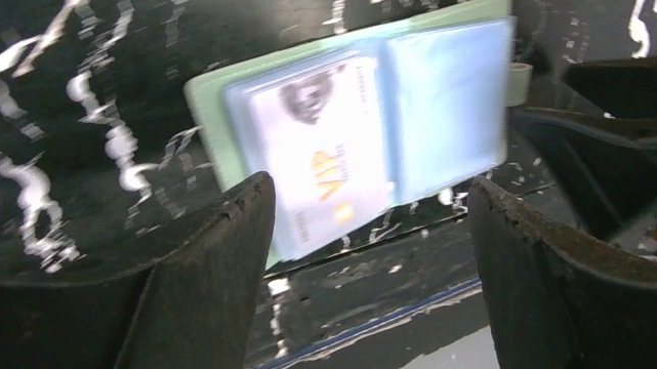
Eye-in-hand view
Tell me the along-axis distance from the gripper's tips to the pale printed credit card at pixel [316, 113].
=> 4.4cm
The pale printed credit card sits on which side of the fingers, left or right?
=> Left
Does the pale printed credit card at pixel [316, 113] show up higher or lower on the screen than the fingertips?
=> Higher
